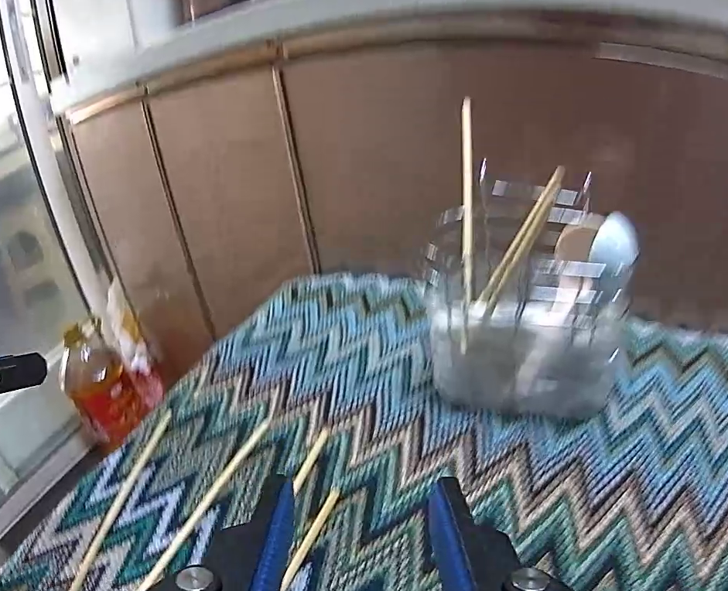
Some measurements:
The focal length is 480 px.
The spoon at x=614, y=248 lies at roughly 25 cm from the camera.
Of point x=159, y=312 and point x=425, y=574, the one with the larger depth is point x=159, y=312.
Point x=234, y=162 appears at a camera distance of 58 cm.
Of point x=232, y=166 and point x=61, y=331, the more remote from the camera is point x=61, y=331.
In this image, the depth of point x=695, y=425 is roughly 28 cm.
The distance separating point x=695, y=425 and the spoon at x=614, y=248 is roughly 16 cm.
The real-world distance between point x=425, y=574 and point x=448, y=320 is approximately 16 cm.
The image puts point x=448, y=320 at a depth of 32 cm.
